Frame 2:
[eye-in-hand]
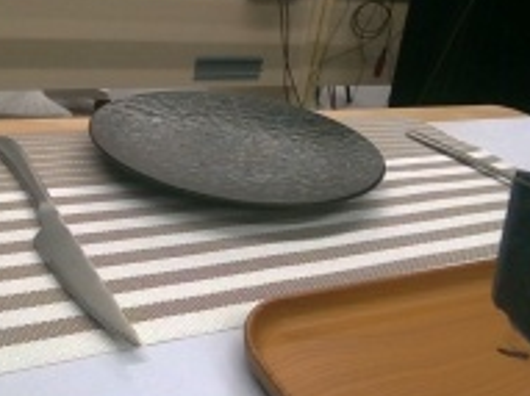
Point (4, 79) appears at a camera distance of 137 centimeters.
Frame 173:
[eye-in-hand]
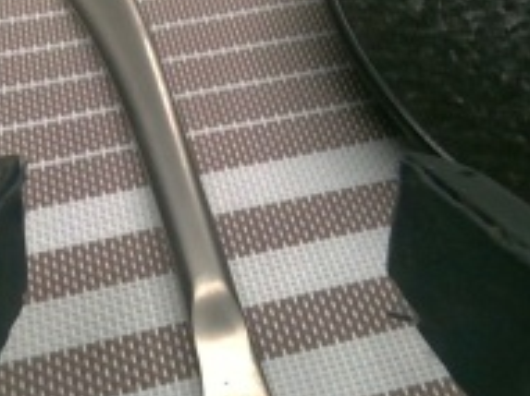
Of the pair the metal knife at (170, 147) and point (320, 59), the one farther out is point (320, 59).
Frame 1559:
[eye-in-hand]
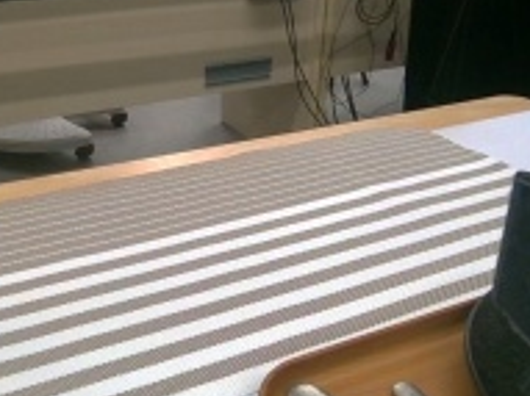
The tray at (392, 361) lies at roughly 32 centimeters from the camera.
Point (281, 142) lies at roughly 63 centimeters from the camera.
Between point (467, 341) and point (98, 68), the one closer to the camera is point (467, 341).
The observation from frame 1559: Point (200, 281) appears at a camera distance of 37 centimeters.
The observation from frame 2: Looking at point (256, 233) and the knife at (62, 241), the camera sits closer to the knife at (62, 241).
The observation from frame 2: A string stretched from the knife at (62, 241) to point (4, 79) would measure 123 centimeters.
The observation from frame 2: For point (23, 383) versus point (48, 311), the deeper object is point (48, 311).
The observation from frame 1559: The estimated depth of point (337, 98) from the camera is 196 centimeters.
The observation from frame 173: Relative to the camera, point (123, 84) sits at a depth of 15 centimeters.
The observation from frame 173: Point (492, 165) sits 12 centimeters from the camera.
